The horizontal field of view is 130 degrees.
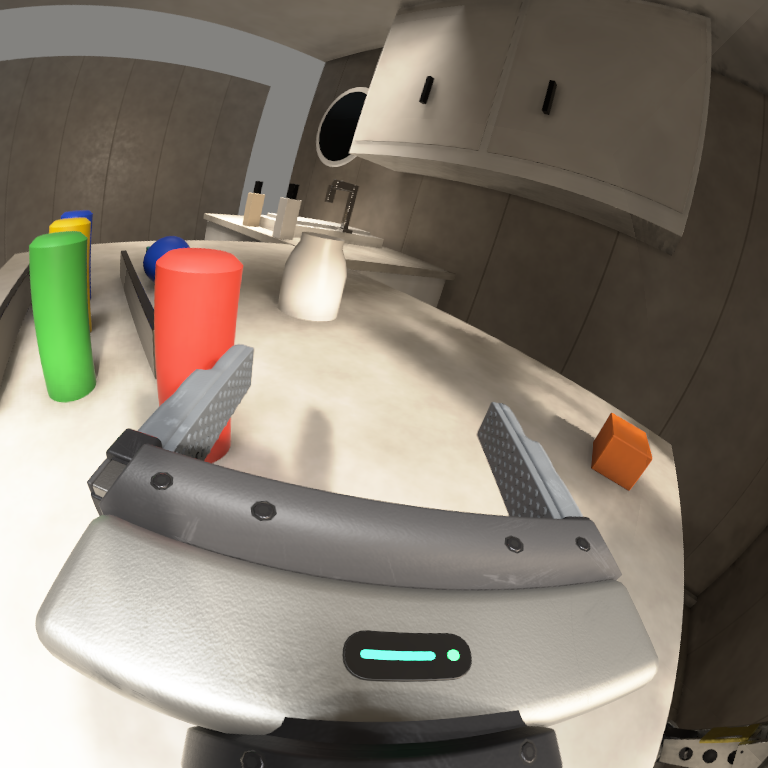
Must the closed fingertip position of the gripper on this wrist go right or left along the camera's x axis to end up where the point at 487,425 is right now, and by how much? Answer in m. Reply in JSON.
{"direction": "right", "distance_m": 0.054}

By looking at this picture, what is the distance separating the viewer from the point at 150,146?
2412mm

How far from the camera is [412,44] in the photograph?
1.167 m

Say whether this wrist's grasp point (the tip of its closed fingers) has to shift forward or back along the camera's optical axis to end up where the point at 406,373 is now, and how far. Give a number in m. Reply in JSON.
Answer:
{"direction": "forward", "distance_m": 0.270}

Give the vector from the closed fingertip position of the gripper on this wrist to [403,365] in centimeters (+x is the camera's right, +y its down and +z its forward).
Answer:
(3.1, -2.9, 28.9)

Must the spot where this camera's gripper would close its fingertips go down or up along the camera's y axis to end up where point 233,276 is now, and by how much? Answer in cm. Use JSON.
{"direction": "up", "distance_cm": 6.2}

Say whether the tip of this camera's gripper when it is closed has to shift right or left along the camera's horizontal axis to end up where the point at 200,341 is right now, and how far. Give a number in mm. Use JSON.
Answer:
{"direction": "left", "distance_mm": 94}

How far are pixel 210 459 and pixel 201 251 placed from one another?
135mm

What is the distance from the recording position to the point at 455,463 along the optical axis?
11.29 inches

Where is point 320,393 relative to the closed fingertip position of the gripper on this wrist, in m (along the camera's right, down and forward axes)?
(-0.057, 0.005, 0.176)

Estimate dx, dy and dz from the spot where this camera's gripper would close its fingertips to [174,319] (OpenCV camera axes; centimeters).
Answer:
(-10.5, -3.8, 0.0)

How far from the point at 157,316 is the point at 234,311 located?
4.5 centimetres

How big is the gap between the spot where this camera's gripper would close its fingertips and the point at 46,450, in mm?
240

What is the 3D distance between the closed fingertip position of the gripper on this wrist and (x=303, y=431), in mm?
137

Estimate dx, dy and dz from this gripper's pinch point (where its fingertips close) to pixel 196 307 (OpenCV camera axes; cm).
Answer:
(-9.1, -4.4, 0.1)

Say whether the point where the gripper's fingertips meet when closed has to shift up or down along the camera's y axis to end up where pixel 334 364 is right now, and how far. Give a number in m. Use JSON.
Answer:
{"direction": "up", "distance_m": 0.027}

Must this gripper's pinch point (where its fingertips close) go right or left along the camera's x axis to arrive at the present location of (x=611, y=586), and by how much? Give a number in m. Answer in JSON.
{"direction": "right", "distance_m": 0.055}

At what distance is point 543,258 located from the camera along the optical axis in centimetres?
147.7

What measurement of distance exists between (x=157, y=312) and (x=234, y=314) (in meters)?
0.046

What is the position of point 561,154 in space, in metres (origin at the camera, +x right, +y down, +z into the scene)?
(0.661, -0.854, 0.939)
